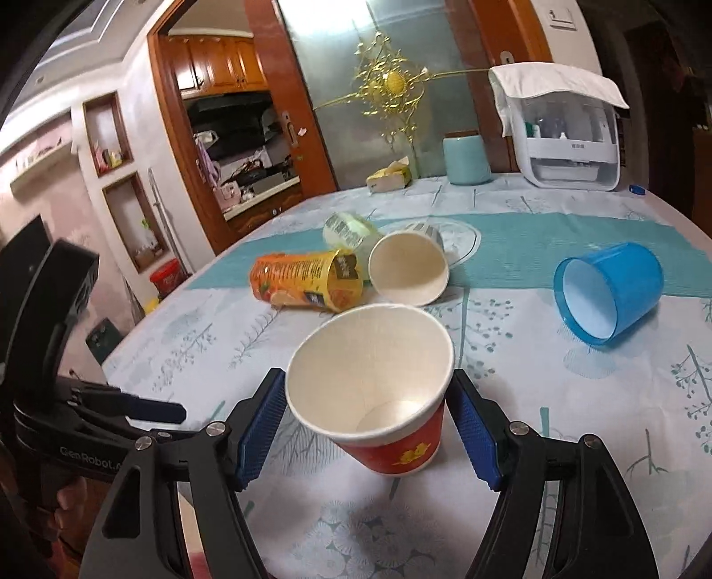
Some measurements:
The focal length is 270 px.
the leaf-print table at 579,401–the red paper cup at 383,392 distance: 13.0 centimetres
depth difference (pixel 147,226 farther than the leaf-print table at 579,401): 110.8 centimetres
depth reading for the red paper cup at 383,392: 15.0 centimetres
